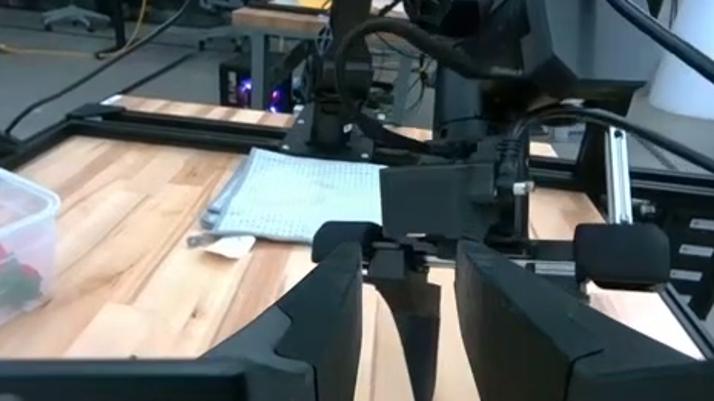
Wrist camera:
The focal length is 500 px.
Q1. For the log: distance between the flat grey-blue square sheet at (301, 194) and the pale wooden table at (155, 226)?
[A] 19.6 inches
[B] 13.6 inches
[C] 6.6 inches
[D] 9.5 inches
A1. C

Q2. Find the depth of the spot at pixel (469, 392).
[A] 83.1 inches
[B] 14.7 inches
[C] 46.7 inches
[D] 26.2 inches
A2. B

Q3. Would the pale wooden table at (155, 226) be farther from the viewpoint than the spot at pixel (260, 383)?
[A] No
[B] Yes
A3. B

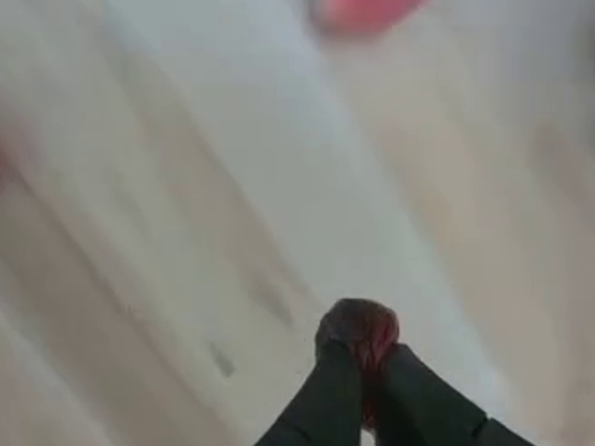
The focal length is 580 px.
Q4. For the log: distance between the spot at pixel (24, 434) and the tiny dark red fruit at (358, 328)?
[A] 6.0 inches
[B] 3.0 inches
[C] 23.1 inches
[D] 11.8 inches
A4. A

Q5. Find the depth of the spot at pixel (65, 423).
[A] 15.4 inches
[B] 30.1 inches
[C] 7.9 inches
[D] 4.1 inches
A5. C

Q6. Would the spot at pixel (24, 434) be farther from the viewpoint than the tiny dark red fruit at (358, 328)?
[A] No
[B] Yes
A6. B

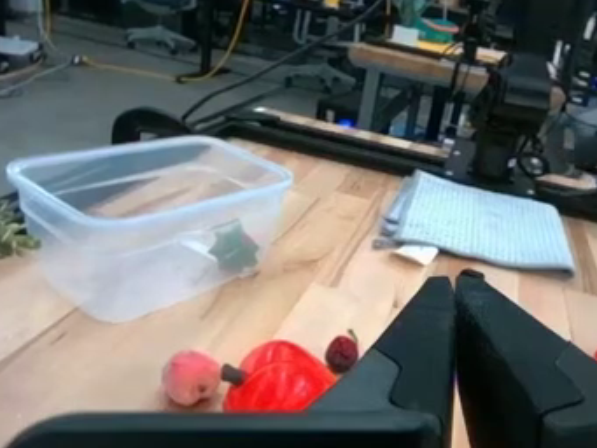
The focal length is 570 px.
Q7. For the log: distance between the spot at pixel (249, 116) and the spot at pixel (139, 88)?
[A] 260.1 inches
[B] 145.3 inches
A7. B

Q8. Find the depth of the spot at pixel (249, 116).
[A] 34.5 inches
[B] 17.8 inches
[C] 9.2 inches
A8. A

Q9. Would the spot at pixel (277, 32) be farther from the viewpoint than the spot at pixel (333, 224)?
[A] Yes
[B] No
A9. A

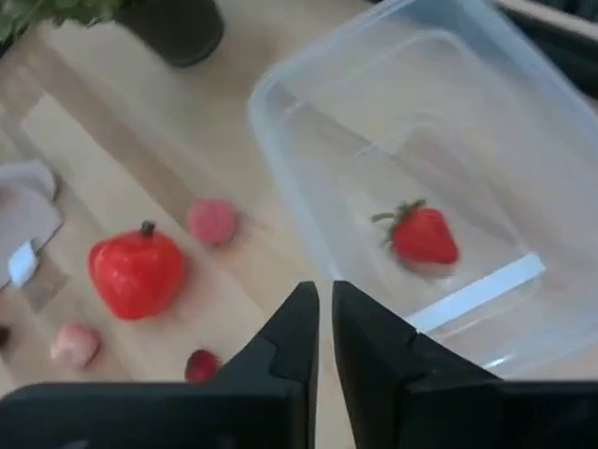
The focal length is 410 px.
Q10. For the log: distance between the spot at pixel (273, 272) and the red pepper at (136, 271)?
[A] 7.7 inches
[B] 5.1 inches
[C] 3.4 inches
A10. C

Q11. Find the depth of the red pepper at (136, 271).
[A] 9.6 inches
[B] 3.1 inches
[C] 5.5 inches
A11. A

